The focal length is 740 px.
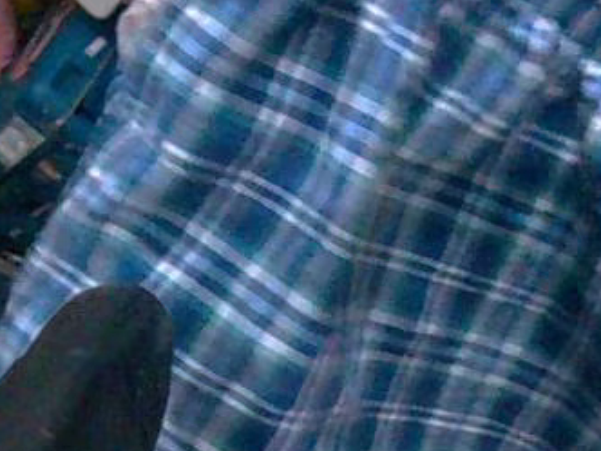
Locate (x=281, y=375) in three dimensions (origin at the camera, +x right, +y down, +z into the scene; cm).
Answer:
(-0.4, 3.0, 14.7)

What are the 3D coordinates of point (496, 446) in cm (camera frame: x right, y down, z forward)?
(4.4, 5.0, 15.9)

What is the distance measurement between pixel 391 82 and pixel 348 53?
0.01m

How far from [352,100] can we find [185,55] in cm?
3.3

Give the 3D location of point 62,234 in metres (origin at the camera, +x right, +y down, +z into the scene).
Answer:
(-0.050, 0.002, 0.158)

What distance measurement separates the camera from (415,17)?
0.14 metres

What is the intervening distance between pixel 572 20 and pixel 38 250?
0.395 feet

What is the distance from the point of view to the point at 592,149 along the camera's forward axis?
0.464 ft

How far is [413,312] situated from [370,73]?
5.0 centimetres

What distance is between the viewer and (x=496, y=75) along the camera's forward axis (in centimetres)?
13.9

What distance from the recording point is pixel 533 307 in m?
0.15

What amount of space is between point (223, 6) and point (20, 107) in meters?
1.12

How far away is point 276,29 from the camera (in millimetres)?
140

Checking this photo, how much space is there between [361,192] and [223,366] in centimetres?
4.4

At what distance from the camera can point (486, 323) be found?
0.15 meters

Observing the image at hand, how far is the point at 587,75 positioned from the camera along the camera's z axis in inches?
5.68

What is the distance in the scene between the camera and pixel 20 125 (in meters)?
1.20

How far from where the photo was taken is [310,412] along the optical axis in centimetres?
15.1
